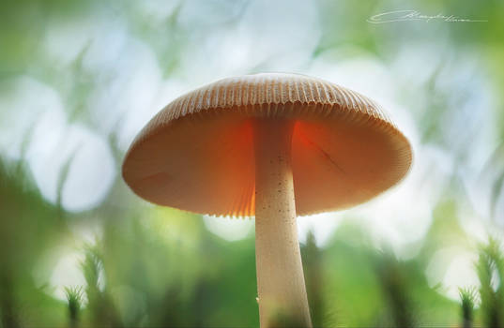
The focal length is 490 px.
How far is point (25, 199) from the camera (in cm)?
5.0
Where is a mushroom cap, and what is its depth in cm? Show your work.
Position in the image: (223, 146)
Endpoints: (128, 152), (406, 141)
Span in pixels = √((406 − 128)² + (152 − 141)²) = 278 px
True span ≈ 5.8 cm
Depth = focal length × true span / span in pixels = 490 × 5.8 / 278 = 10.2 cm
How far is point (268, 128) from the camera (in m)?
0.095
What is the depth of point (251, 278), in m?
0.147
